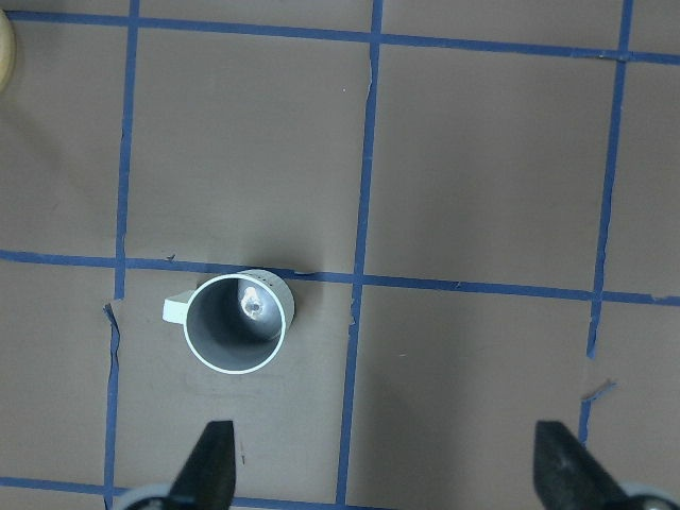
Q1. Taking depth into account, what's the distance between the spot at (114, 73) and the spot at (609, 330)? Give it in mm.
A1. ~556 mm

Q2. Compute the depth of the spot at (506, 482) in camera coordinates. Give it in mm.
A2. ~503 mm

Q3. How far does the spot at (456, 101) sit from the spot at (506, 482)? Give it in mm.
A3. ~388 mm

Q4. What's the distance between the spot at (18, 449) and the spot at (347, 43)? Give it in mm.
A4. ~533 mm

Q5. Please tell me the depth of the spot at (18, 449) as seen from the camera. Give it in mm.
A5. ~507 mm

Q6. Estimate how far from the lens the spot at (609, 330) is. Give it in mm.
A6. ~494 mm

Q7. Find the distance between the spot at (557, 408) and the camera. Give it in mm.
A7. ~498 mm

